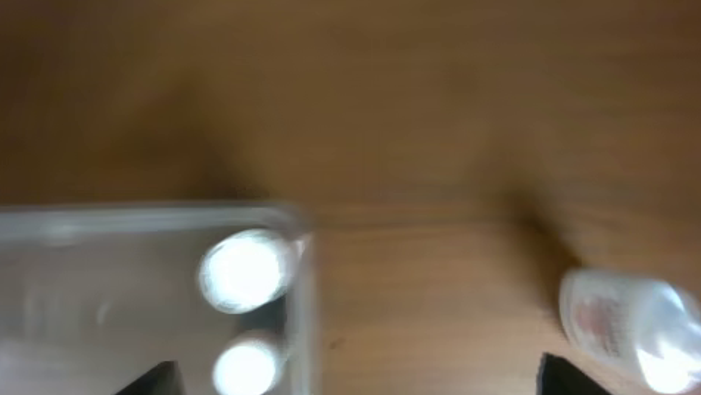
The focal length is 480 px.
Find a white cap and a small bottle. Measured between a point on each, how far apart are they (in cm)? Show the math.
White cap: pixel (249, 363), depth ≈ 24.0 cm
Small bottle: pixel (635, 323), depth ≈ 26.2 cm
Difference in the image plane ≈ 20.9 cm
Depth difference = 26.2 - 24.0 = 2.2 cm
Total distance = √(difference in the image plane² + depth difference²) = √(20.9² + 2.2²) = 21.0 cm
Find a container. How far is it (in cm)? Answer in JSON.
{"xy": [40, 301], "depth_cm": 35.7}
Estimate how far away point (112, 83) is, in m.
0.362
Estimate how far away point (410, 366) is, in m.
0.353
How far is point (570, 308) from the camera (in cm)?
33.5
